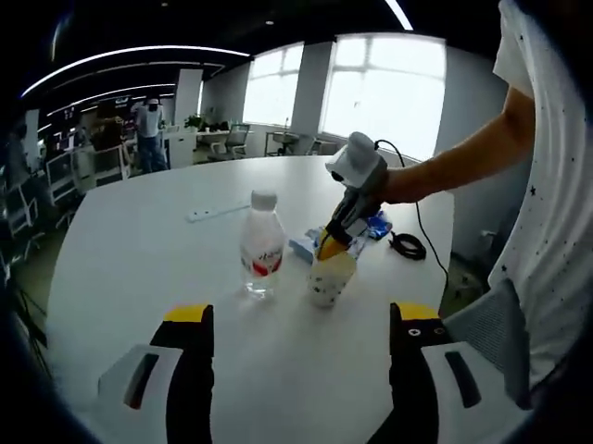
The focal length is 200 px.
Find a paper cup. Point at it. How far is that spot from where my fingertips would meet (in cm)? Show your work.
Where the fingertips would meet: pixel (298, 295), depth ≈ 12.4 cm
Paper cup: pixel (330, 275), depth ≈ 26.6 cm
Ahead = object depth - fingertip depth = 26.6 - 12.4 = 14.2 cm
Right of the fingertips ≈ 4.3 cm
Down from the fingertips ≈ 2.6 cm
Distance = √(ahead² + right² + down²) = √(14.2² + 4.3² + 2.6²) = 15.1 cm
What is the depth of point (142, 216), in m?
0.426
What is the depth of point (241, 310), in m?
0.267
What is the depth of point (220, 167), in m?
0.926
